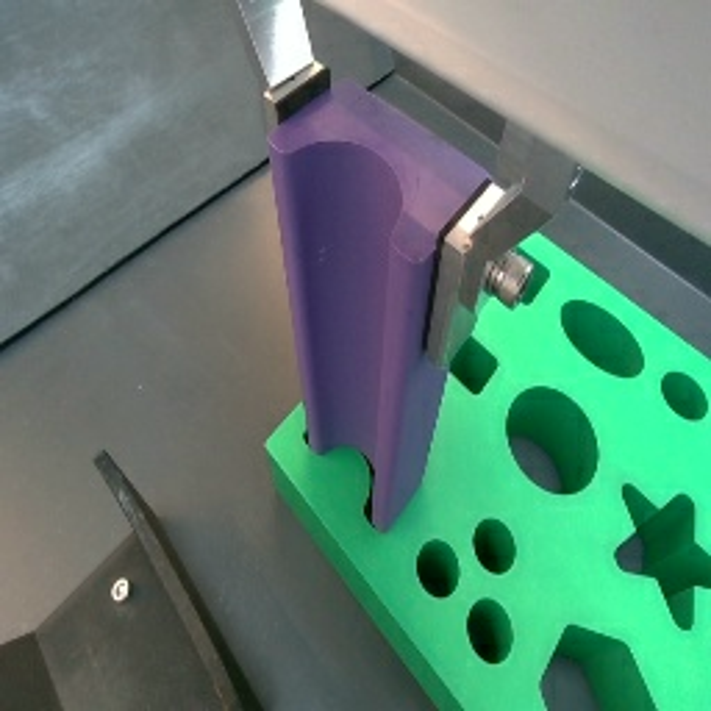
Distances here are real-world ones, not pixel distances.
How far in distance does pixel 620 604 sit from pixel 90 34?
0.473 metres

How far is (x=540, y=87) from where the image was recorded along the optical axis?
0.237 ft

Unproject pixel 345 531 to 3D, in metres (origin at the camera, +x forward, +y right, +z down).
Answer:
(0.226, -0.001, 0.069)

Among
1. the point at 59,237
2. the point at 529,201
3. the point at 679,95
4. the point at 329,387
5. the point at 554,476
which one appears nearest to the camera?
the point at 679,95

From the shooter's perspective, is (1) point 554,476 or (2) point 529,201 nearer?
(2) point 529,201

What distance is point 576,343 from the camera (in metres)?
0.319

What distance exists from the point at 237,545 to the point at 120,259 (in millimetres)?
219

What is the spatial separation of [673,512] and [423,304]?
0.732 ft

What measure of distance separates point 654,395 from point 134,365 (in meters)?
0.355

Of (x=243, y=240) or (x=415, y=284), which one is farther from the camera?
(x=243, y=240)

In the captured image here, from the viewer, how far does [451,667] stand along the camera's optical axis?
19.9cm

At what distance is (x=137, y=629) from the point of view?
244 mm

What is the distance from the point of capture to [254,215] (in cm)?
40.0

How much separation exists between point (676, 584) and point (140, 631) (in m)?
0.305

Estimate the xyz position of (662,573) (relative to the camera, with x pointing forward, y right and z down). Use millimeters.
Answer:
(250, 183, 95)

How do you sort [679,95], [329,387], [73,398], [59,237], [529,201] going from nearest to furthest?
[679,95]
[529,201]
[329,387]
[73,398]
[59,237]

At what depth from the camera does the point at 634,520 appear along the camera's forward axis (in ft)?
0.810

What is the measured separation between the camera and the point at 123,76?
366 millimetres

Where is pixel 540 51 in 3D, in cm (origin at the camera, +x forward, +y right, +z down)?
(7.0, 3.1, -3.7)

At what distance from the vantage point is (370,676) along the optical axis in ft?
0.787

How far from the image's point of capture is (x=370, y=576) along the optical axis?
216mm

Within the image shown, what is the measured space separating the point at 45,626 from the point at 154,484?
0.079 meters
